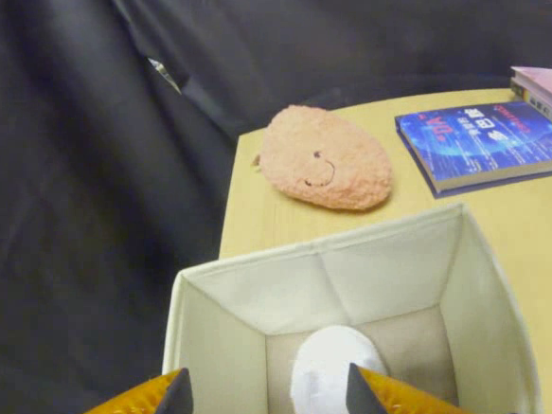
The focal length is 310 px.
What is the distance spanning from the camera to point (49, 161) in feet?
1.347

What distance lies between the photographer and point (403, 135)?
44.7cm

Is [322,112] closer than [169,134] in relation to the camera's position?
Yes

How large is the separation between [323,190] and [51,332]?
442 millimetres

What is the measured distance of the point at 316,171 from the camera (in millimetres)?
367

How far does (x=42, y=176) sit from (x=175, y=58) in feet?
1.348

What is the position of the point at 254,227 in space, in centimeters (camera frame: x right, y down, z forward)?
(-3.1, 3.4, 44.4)

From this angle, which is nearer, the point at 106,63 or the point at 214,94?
the point at 106,63

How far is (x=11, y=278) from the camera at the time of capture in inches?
12.10

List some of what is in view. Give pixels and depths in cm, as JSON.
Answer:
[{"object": "cream fabric storage box", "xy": [482, 295], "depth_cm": 15.2}, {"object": "peach plush toy", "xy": [327, 158], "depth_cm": 36.3}, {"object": "blue book", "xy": [485, 145], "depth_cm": 36.0}]

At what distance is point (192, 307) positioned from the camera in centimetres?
20.1

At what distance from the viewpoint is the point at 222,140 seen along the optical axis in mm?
750

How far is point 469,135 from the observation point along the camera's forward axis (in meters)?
0.384

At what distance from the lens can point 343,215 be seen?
40.4cm

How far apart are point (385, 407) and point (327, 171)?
30.6 cm

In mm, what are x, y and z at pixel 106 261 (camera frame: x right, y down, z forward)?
(-293, 98, 473)

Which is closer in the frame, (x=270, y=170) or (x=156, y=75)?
(x=270, y=170)

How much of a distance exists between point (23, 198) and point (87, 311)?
22.9cm
